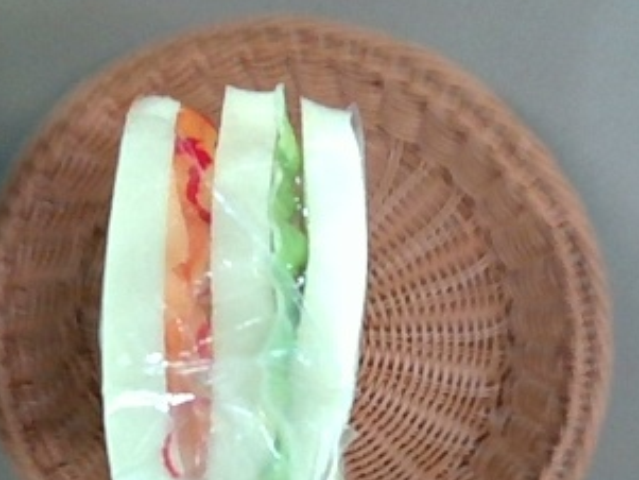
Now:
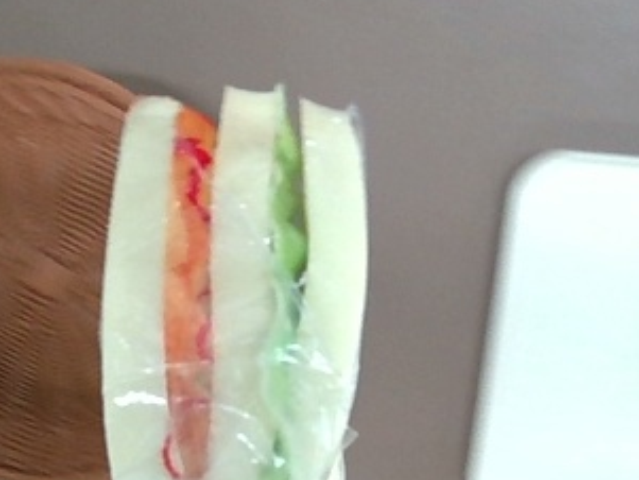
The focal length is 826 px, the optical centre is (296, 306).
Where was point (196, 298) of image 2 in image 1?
moved
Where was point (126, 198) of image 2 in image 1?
moved
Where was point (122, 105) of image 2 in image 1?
[486, 120]
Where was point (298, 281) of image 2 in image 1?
moved
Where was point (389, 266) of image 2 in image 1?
out of view
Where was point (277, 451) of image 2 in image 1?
moved
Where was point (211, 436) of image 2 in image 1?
moved
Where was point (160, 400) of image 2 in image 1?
moved
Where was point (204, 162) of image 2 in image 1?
moved
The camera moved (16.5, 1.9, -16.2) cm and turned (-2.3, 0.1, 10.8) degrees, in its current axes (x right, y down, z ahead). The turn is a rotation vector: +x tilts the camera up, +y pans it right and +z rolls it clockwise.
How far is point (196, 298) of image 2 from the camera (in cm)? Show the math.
Match in image 1: it moved, so can't triangulate
Depth: about 14.8 cm
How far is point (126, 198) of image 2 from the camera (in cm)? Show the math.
Match in image 1: it moved, so can't triangulate
Depth: about 16.3 cm
